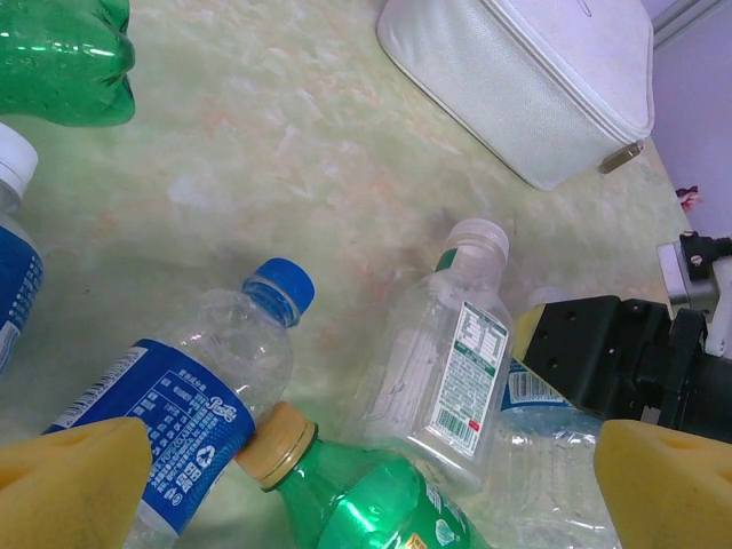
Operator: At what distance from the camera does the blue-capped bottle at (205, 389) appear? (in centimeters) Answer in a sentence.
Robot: I'd say 15.2 centimeters.
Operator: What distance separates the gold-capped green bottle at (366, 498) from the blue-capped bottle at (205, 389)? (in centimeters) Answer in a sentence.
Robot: It's about 7.3 centimeters.
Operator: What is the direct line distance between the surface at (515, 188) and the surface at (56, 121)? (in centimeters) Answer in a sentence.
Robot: I get 33.6 centimeters.
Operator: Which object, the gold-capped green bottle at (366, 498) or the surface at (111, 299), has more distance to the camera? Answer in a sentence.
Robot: My answer is the surface at (111, 299).
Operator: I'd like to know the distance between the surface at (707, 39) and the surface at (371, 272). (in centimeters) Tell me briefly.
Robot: Close to 67.7 centimeters.
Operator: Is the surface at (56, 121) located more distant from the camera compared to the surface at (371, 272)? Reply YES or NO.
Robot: NO.
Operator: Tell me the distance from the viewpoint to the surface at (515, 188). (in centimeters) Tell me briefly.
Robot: 39.7 centimeters.
